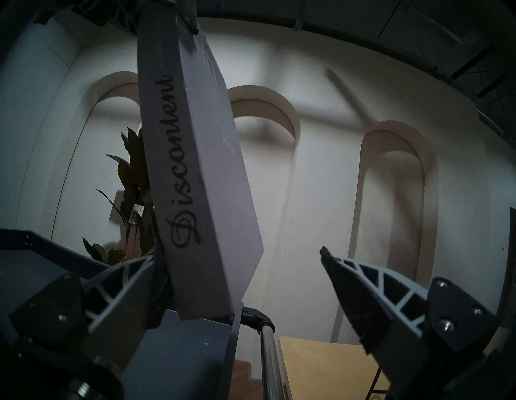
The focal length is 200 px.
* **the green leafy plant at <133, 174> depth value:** 45.9 inches
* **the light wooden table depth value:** 15.5 inches
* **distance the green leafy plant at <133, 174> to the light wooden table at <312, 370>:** 51.3 inches
